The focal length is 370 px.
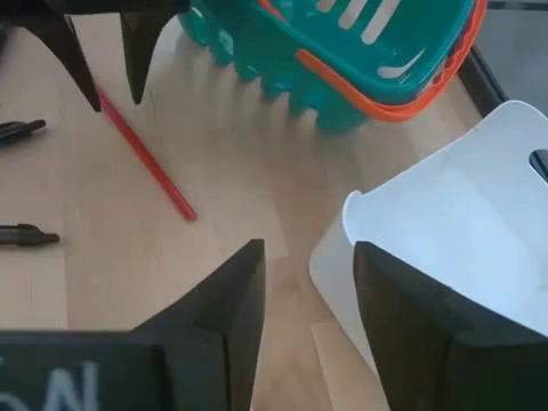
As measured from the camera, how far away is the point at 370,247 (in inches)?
4.10

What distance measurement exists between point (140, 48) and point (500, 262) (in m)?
0.31

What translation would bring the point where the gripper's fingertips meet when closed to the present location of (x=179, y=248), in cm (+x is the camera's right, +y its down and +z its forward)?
(-7.1, 0.9, 13.3)

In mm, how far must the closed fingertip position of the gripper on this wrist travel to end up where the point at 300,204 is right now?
171

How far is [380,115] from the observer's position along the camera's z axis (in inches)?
9.37

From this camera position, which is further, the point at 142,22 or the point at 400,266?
the point at 142,22

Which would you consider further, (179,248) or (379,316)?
(179,248)

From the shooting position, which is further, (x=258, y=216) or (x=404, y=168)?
(x=404, y=168)

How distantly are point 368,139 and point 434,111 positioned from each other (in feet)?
0.29

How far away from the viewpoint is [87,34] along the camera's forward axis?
11.80 inches

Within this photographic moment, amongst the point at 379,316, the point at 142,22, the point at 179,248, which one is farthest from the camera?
the point at 179,248

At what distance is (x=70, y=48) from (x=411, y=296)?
0.22 metres

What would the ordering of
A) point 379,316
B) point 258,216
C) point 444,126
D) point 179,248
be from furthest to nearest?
point 444,126, point 258,216, point 179,248, point 379,316

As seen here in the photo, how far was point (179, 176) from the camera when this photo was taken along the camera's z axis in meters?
0.27

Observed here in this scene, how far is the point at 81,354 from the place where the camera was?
34 mm

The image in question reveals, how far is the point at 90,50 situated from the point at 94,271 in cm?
18.2

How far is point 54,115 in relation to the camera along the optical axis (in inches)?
10.27

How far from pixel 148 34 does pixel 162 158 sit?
0.272ft

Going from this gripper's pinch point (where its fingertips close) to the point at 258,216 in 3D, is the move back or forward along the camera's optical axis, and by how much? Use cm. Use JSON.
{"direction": "forward", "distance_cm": 15.7}

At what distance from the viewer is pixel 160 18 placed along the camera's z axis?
21.3 centimetres

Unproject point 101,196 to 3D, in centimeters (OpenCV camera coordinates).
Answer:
(-11.4, -0.6, 24.4)

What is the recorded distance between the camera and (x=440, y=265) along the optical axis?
0.28 meters

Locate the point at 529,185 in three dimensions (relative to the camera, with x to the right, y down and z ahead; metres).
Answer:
(0.197, -0.015, 0.285)

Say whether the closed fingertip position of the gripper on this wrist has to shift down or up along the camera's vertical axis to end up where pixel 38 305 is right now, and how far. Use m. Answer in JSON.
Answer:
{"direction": "down", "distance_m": 0.038}

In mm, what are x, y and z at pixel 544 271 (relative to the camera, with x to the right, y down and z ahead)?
(220, 53, 300)

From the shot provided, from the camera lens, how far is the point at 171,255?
0.24m

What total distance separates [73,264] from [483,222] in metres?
0.31
